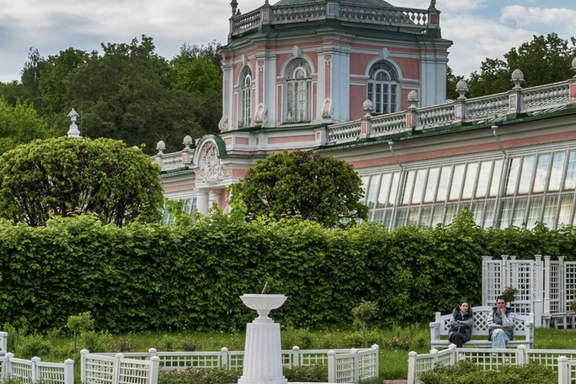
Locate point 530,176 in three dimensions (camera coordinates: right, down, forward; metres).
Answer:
(6.67, -0.43, 35.62)

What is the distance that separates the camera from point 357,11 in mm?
48895

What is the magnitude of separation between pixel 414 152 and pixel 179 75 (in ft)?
120

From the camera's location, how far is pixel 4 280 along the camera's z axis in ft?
80.5

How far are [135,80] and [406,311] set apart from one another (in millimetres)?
40372

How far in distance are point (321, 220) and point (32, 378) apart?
17.5m

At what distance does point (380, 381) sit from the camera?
57.6ft

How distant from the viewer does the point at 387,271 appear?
1095 inches

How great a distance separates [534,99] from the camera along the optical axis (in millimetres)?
36408

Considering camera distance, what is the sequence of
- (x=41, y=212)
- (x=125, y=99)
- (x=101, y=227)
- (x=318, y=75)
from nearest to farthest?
(x=101, y=227), (x=41, y=212), (x=318, y=75), (x=125, y=99)

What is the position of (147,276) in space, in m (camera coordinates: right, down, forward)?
(-2.72, 1.64, 25.85)

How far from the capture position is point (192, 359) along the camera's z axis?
1805cm

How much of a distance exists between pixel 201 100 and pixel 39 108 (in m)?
15.2

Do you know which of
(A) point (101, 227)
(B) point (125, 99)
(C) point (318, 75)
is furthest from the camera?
(B) point (125, 99)

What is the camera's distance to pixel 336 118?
47.6 m

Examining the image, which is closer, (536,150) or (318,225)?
(318,225)

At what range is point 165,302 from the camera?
2595 centimetres

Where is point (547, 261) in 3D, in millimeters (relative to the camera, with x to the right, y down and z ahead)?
(5668, 1511, 28123)

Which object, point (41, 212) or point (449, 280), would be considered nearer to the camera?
point (449, 280)

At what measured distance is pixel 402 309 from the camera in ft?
90.4

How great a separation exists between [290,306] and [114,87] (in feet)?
138

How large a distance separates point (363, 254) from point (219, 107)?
138ft

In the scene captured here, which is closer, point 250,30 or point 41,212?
point 41,212
